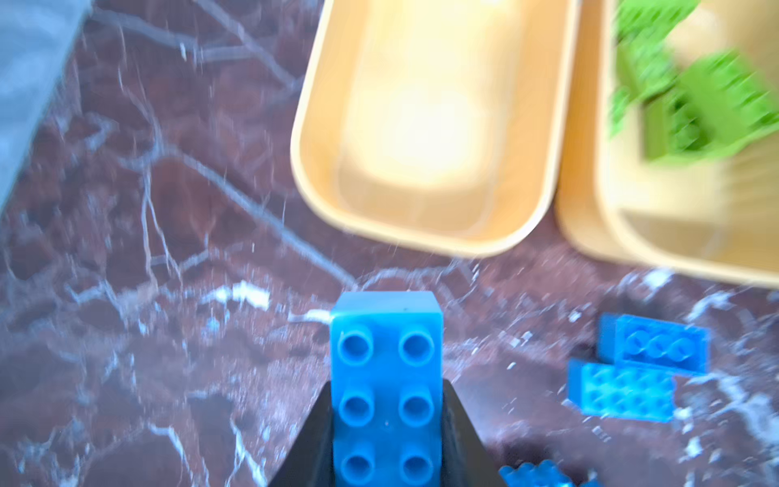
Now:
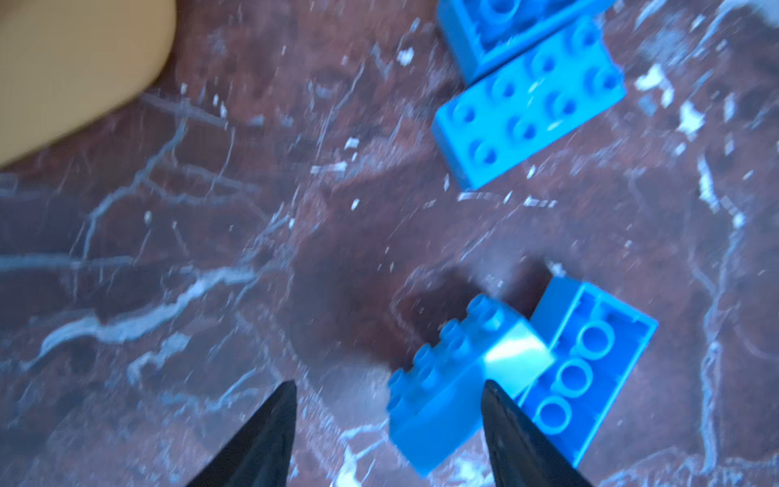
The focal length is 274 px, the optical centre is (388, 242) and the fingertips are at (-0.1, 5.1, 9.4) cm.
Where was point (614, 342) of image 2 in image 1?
out of view
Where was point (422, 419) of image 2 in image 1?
out of view
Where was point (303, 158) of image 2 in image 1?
[500, 324]
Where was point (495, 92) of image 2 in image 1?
[617, 378]
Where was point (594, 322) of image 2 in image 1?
out of view
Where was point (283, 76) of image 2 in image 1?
[513, 280]
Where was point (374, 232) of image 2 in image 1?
[512, 386]
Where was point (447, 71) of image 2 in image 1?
[590, 336]
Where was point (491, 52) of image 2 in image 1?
[625, 360]
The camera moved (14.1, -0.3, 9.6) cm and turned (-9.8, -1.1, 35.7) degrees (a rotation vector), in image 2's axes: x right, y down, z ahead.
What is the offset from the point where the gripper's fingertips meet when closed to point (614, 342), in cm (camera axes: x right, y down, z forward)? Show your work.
Match in image 1: out of view, so can't triangulate
Depth ~ 10.9 cm
Right of the camera ~ 9.0 cm
Down from the camera ~ 3.8 cm
Offset = (right, down, depth) - fingertips = (9.0, 3.8, 10.9) - (-0.1, 5.1, 9.4) = (9.1, -1.3, 1.5) cm
Between the fingers? no
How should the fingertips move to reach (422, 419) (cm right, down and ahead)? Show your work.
Match in image 1: out of view, so can't triangulate
Depth ~ 10.1 cm
Right of the camera ~ 1.3 cm
Down from the camera ~ 6.1 cm
Offset = (right, down, depth) - fingertips = (1.3, 6.1, 10.1) - (-0.1, 5.1, 9.4) = (1.4, 1.0, 0.7) cm
Between the fingers? maybe
